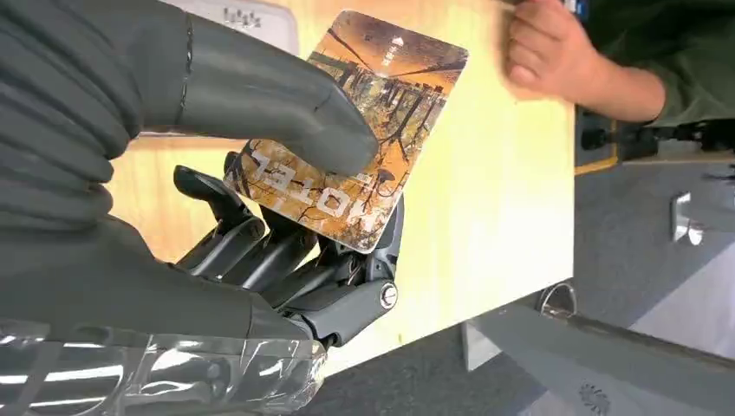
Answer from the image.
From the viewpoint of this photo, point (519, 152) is 46 cm away.
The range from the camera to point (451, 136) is 39 cm.
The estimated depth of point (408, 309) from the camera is 38 cm.
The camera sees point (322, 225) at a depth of 12 cm.
